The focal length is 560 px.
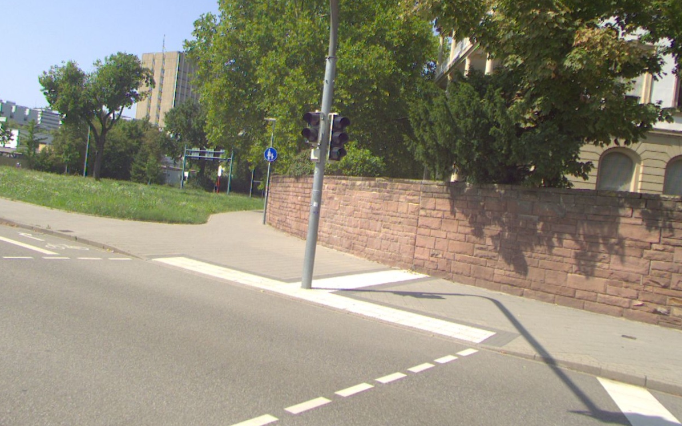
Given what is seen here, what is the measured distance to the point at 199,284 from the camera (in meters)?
9.37

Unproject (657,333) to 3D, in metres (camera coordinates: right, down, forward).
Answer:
(5.30, 1.96, 9.89)

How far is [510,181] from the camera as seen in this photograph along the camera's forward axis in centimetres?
1347

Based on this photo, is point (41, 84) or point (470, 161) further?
point (41, 84)

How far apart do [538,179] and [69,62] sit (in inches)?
1721

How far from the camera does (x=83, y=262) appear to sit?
32.5ft

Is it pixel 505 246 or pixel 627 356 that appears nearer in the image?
pixel 627 356

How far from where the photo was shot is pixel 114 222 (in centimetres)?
1714

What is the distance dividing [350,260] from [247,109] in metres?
21.0

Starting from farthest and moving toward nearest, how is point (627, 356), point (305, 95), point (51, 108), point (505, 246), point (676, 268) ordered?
point (51, 108), point (305, 95), point (505, 246), point (676, 268), point (627, 356)

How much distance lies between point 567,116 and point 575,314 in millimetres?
3768

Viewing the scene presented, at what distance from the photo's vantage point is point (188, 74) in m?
36.8

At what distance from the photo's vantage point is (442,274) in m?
14.1

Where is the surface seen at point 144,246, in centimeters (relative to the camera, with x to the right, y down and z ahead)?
(-457, 74, 1283)

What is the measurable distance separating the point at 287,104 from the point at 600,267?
64.4ft

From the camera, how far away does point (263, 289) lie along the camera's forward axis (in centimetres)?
988

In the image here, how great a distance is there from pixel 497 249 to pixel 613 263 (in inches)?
95.5

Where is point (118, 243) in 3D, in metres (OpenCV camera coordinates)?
(-5.14, 0.67, 12.68)

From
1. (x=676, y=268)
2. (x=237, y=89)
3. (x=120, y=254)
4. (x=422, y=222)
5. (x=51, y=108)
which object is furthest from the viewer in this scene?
(x=51, y=108)

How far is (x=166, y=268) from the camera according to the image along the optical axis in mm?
10711

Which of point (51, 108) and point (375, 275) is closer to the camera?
point (375, 275)

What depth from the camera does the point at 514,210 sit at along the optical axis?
12.8 meters

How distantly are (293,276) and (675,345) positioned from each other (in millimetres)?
6676
